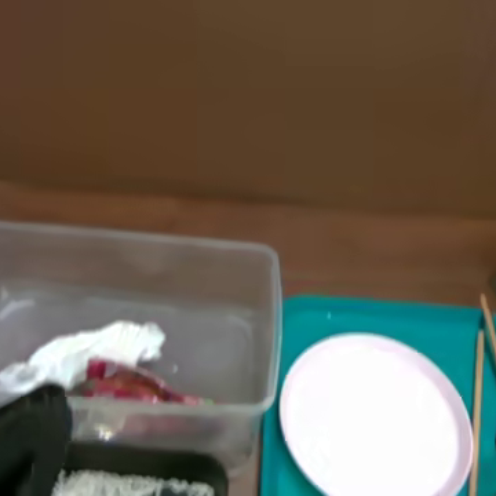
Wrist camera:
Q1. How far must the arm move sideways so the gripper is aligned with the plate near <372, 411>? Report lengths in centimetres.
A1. Right: 8.6cm

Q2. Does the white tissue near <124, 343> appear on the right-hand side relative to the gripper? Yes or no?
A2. No

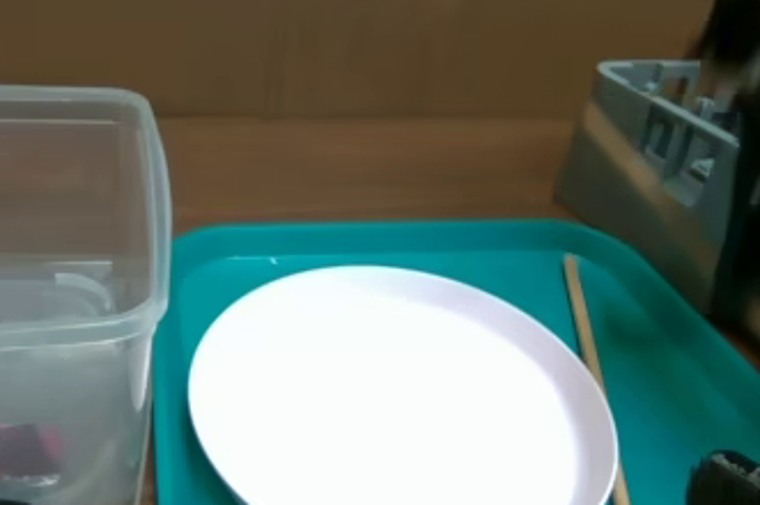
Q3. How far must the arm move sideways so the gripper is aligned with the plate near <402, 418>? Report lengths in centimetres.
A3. Right: 3.1cm

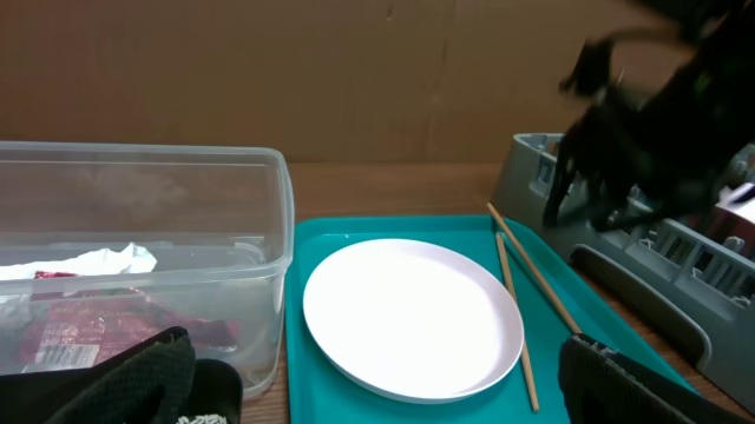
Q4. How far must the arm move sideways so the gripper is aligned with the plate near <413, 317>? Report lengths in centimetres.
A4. Right: 3.1cm

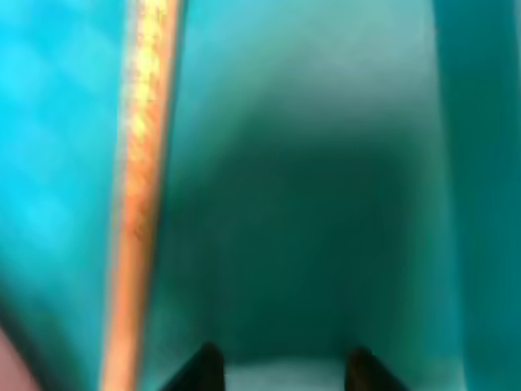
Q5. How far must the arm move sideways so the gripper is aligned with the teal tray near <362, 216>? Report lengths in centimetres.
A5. Right: 1.8cm

